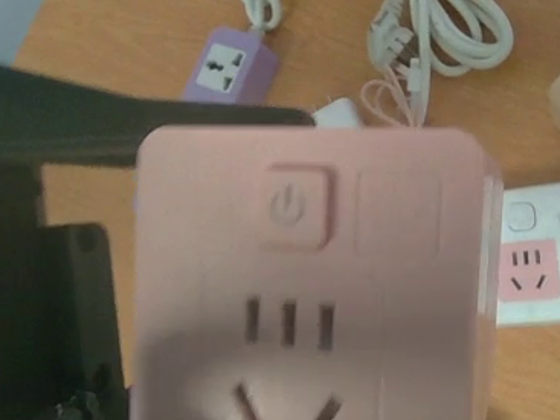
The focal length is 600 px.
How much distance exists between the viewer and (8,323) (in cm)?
15.4

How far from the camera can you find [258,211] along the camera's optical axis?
9.6 centimetres

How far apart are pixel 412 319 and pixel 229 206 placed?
0.114 ft

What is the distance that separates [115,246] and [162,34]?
7.39 inches

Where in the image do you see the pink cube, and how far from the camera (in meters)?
(313, 307), 0.092 meters

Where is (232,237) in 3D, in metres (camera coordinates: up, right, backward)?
(-0.004, -0.007, -0.099)

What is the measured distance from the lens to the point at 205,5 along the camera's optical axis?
524mm

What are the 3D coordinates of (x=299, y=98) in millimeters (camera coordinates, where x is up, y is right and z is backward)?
(84, 16, -457)

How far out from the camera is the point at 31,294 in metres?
0.163

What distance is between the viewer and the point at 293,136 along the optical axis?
0.094 meters

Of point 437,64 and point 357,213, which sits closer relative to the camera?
point 357,213

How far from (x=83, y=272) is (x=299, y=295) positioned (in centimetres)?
9.7

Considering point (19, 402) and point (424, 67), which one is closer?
point (19, 402)

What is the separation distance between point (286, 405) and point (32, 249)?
0.100 metres

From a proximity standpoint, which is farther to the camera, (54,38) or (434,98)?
(54,38)

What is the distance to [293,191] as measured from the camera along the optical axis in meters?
0.093

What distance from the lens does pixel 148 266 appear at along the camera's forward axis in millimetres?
106

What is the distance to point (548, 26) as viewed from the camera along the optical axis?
1.243 ft
